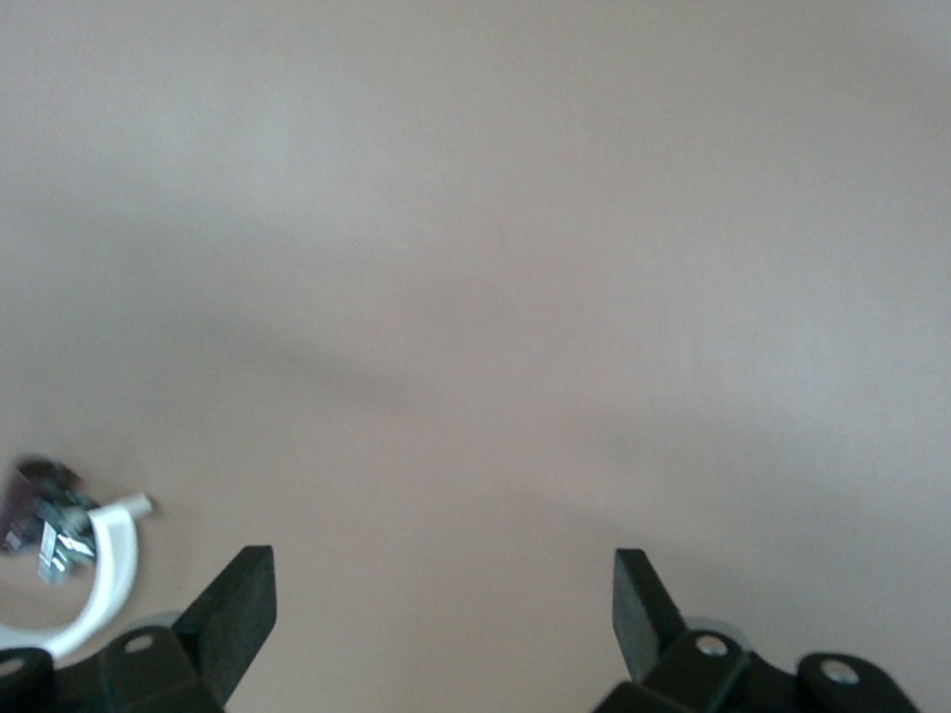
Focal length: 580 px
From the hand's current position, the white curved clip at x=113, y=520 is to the left.
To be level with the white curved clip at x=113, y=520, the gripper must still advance 21.6 cm.
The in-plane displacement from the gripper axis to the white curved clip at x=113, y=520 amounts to 23.7 cm left and 6.3 cm down.
